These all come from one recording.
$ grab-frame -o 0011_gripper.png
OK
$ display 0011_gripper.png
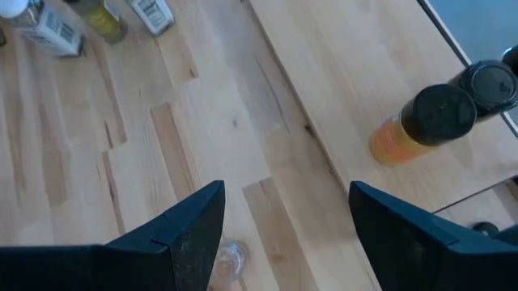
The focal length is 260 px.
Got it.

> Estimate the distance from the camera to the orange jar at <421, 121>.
Roughly 19.3cm
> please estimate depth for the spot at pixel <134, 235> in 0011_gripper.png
Roughly 6.3cm
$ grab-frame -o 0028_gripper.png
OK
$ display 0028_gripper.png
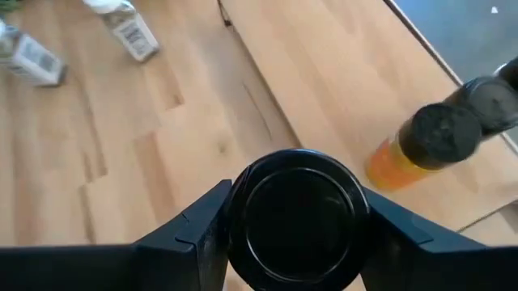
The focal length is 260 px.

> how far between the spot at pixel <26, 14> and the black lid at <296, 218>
Roughly 63.7cm
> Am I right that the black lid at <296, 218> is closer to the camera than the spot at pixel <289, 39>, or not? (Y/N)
Y
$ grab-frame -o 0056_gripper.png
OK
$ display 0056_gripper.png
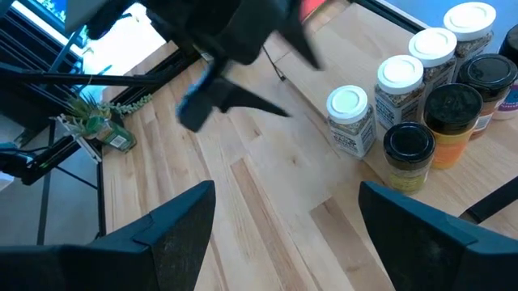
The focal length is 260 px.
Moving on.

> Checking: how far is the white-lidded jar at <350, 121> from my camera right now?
Roughly 28.7cm
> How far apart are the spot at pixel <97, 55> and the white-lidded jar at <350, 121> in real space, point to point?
Roughly 343.3cm
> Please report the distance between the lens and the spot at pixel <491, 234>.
Roughly 6.3cm
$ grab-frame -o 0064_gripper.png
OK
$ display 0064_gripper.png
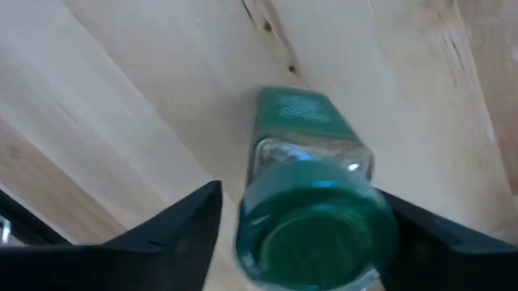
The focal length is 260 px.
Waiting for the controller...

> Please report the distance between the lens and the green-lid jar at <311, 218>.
Roughly 6.6cm
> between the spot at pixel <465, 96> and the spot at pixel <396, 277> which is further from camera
The spot at pixel <465, 96>
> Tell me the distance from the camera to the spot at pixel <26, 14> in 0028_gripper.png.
Roughly 46.5cm
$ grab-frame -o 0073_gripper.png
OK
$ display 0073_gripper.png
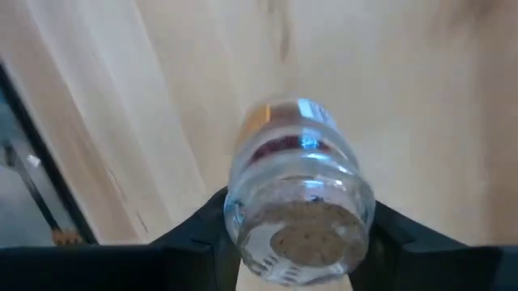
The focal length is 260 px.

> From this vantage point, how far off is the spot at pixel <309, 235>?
Roughly 6.3cm
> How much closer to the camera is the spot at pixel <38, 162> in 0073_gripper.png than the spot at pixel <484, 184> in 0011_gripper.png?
4.3cm
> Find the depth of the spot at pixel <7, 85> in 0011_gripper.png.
Roughly 42.0cm
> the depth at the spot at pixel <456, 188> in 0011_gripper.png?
Roughly 28.2cm
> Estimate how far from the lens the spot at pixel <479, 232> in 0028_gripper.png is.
Roughly 29.4cm
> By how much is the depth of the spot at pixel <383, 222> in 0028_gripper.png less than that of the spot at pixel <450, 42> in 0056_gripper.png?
19.9cm
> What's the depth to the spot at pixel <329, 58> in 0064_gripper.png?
Roughly 15.1cm
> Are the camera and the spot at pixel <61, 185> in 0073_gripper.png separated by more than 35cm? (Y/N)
N
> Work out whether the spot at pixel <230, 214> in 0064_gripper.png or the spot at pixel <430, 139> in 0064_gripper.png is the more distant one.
The spot at pixel <230, 214> in 0064_gripper.png
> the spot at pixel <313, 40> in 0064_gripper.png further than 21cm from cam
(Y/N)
N
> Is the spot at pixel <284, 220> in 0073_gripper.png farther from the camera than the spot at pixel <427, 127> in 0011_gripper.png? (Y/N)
N
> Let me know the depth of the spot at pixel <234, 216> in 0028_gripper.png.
Roughly 7.9cm
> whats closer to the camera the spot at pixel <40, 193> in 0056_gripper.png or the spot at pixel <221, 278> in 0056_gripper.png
The spot at pixel <221, 278> in 0056_gripper.png
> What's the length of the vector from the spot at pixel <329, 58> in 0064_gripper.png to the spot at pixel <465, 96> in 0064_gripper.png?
Roughly 8.9cm
